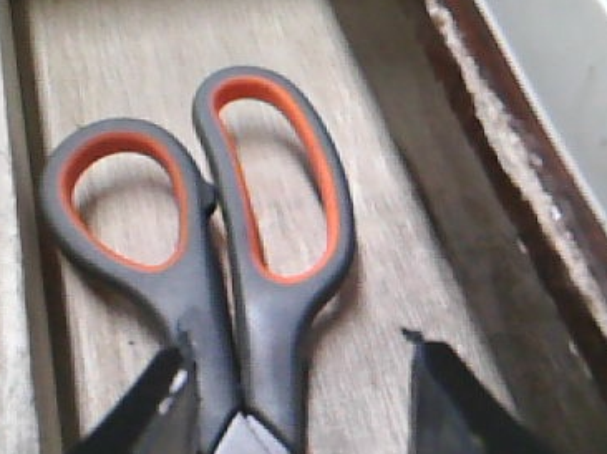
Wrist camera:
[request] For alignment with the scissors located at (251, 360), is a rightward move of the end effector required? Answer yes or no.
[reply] no
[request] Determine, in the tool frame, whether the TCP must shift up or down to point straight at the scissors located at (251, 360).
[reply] down
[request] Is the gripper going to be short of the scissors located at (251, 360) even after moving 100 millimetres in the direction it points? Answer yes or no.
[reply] no
